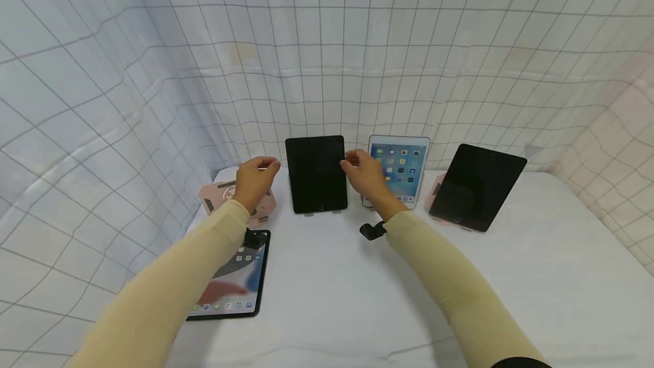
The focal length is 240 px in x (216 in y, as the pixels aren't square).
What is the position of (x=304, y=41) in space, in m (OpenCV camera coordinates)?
(-0.065, -0.309, 0.479)

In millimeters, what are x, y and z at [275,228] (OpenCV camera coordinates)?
(-146, 115, 575)

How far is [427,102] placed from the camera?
593 millimetres

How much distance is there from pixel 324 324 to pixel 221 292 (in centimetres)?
20.3

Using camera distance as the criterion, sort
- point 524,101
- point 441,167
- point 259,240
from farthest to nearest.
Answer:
point 441,167 → point 524,101 → point 259,240

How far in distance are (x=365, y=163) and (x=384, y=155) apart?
9.7cm

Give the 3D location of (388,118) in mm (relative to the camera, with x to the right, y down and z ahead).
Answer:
(128, -185, 616)

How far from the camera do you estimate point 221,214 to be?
38.4cm

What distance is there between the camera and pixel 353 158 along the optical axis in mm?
536

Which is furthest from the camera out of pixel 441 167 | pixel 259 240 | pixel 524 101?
pixel 441 167

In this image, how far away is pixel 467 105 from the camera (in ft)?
1.979

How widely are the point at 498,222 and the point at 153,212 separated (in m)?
0.726

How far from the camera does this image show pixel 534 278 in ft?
1.665

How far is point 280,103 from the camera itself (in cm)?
58.2

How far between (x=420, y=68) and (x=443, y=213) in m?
0.520

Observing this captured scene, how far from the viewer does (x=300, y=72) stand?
52.4 cm

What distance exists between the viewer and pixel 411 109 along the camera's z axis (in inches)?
23.80

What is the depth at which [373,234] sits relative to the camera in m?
0.479

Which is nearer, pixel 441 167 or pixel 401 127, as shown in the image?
pixel 401 127

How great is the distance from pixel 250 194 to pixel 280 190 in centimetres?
26.0

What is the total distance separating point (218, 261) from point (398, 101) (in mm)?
523

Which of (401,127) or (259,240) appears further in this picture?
(401,127)
